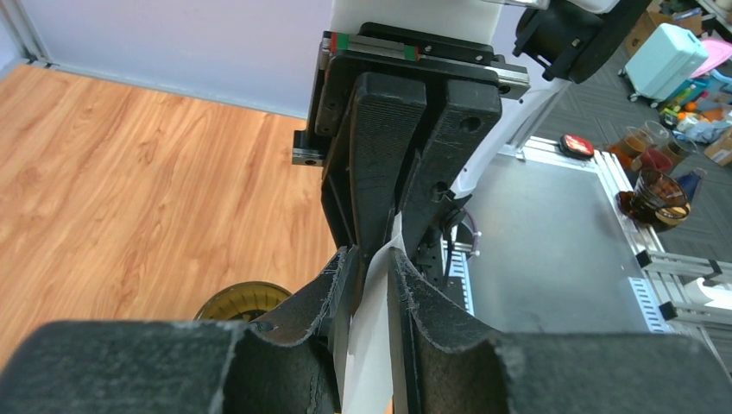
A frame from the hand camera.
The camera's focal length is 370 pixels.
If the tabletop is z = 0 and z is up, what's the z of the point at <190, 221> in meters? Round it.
0.00 meters.

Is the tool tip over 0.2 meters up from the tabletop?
Yes.

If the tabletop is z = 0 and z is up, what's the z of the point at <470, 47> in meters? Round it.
0.46 meters.

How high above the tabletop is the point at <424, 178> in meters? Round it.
0.42 meters.

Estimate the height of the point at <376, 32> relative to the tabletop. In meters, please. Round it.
0.46 meters.

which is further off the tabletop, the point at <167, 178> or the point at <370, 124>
The point at <370, 124>.

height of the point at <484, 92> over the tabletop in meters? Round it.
0.45 meters.

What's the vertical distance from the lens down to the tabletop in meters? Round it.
0.52 meters.

